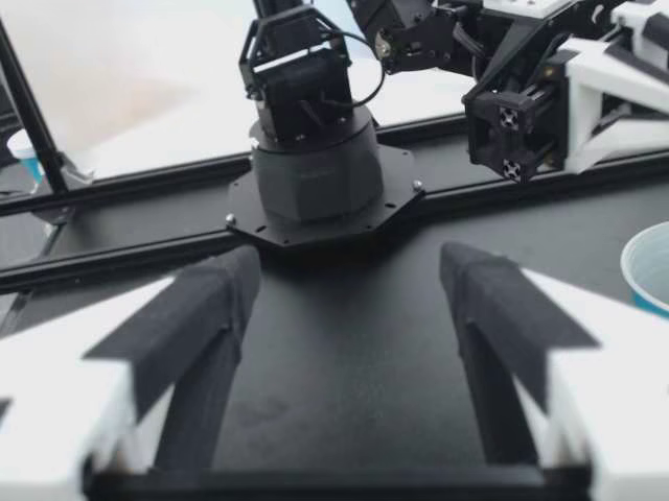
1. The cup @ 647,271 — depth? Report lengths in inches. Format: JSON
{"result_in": 16.3}
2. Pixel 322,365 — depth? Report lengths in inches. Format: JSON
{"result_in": 20.2}
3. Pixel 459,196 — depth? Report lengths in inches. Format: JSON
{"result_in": 26.4}
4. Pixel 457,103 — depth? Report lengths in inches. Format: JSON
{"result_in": 33.6}
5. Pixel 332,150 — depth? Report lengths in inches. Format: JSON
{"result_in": 24.0}
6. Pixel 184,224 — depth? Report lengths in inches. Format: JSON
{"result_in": 28.7}
